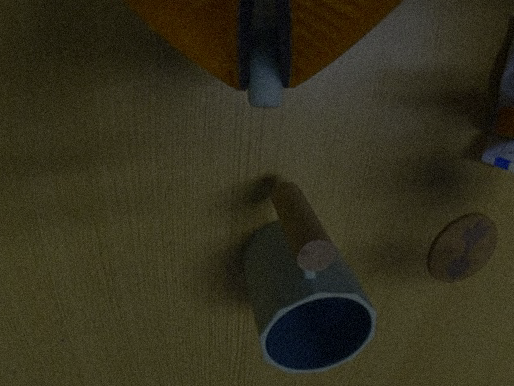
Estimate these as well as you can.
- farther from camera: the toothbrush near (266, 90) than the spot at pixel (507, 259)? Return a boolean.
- False
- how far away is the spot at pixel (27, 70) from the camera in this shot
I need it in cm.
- The distance from the camera to the spot at pixel (27, 70) is 20.6 cm.
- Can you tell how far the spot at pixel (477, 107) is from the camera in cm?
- The camera sees the spot at pixel (477, 107) at a depth of 27.3 cm.
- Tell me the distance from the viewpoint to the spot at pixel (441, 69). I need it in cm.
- Measured from the camera, the spot at pixel (441, 69) is 25.4 cm away.
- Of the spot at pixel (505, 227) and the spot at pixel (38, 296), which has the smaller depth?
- Between the spot at pixel (505, 227) and the spot at pixel (38, 296), the one closer to the camera is the spot at pixel (38, 296).
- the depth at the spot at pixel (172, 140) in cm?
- Relative to the camera, the spot at pixel (172, 140) sits at a depth of 24.7 cm.
